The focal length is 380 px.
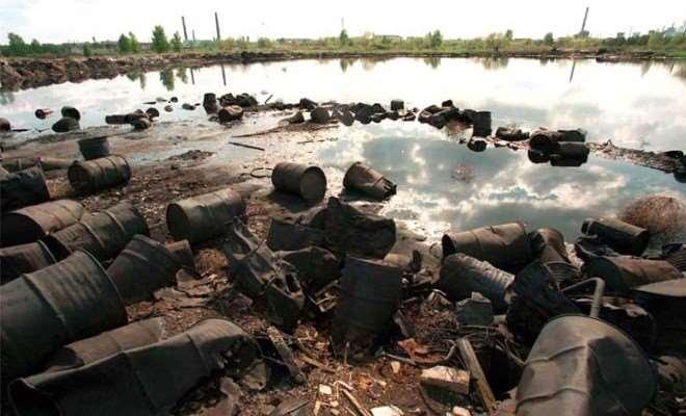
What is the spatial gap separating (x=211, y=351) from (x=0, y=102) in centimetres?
2923

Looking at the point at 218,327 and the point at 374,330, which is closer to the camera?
the point at 218,327

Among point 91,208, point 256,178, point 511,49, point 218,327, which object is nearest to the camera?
point 218,327

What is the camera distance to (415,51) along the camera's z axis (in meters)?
64.2

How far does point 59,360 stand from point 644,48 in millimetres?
74305

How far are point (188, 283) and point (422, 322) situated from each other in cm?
313

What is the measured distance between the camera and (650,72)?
32875 mm

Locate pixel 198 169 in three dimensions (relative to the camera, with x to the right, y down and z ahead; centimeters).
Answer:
(-414, -111, 1092)

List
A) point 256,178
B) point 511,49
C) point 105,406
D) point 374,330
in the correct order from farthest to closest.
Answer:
point 511,49 → point 256,178 → point 374,330 → point 105,406

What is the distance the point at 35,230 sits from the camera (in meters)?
5.51

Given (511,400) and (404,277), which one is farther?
(404,277)

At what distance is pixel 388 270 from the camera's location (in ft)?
14.6

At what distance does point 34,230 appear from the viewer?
5508 mm

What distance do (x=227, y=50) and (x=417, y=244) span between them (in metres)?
75.6

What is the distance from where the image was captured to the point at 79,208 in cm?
645

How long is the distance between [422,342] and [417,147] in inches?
377

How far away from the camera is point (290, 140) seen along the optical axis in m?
13.8

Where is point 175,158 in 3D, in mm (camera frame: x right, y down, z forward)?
(-5185, -1525, 11828)

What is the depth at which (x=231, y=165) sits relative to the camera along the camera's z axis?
11.2 meters

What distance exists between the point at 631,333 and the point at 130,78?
142 ft

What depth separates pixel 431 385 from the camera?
147 inches

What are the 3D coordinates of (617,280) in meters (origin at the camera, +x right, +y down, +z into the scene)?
(3.29, 0.86, 4.58)

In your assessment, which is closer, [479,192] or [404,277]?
[404,277]
